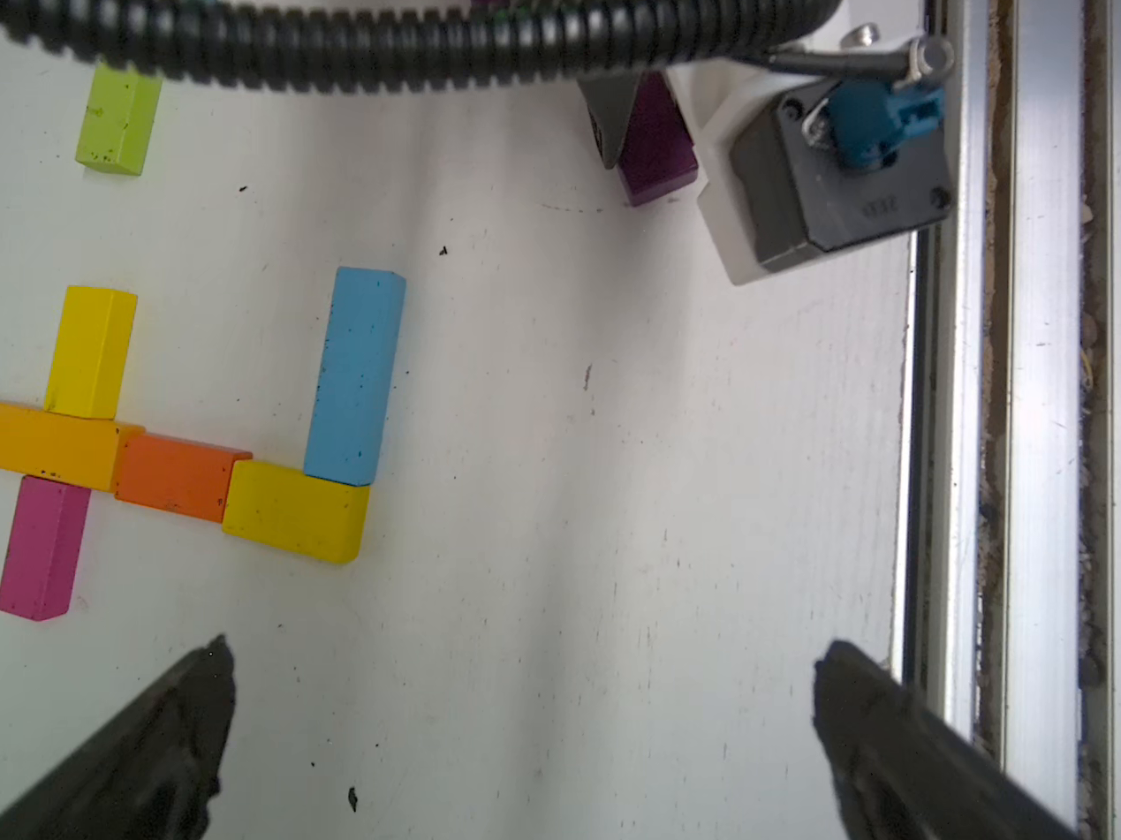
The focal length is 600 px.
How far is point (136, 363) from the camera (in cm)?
30.1
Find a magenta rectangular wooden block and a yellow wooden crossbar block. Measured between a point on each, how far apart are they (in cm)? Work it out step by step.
Magenta rectangular wooden block: pixel (44, 545), depth ≈ 28.3 cm
Yellow wooden crossbar block: pixel (94, 352), depth ≈ 29.1 cm
Offset across the image ≈ 8.8 cm
Depth offset = 29.1 - 28.3 = 0.8 cm
Distance = √(offset across the image² + depth offset²) = √(8.8² + 0.8²) = 8.8 cm
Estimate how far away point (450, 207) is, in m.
0.271
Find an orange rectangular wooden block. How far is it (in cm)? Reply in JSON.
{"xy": [180, 477], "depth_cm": 27.0}
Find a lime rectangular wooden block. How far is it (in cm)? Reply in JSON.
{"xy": [117, 119], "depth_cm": 30.7}
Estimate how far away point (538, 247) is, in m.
0.259
